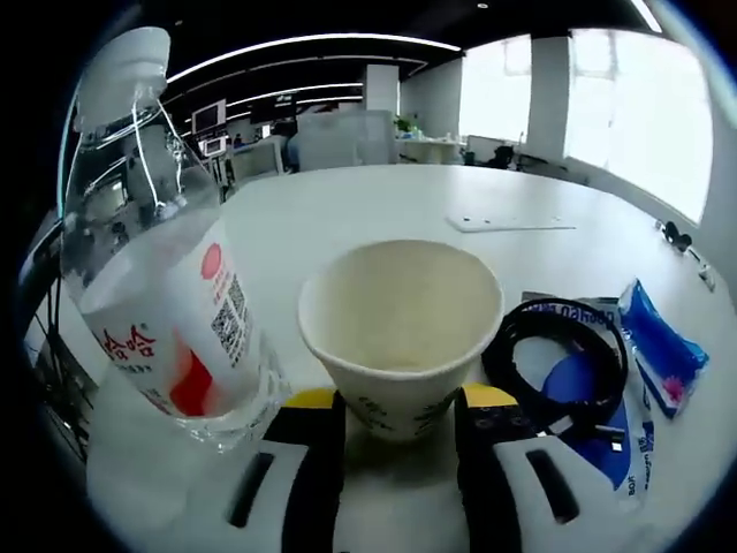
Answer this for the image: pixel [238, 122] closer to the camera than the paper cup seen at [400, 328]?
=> No.
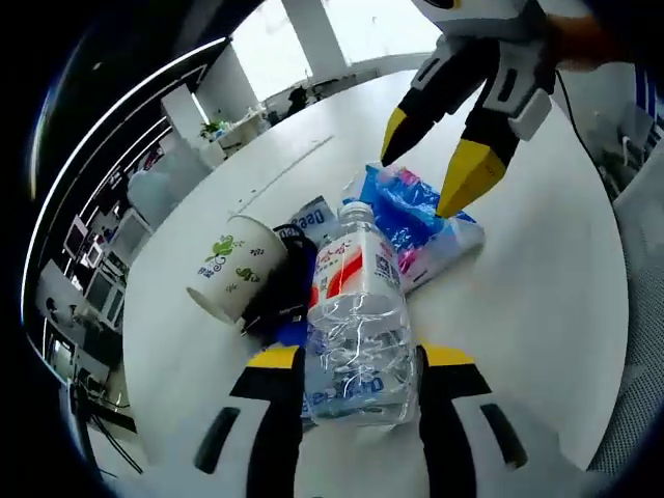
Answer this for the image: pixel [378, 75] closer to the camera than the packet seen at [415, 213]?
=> No.
